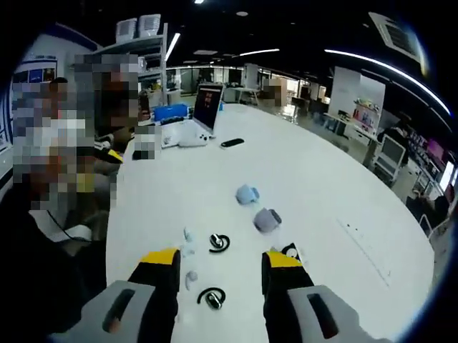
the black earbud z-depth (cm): 27.7
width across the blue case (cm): 5.9
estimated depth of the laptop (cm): 70.0
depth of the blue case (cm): 37.4
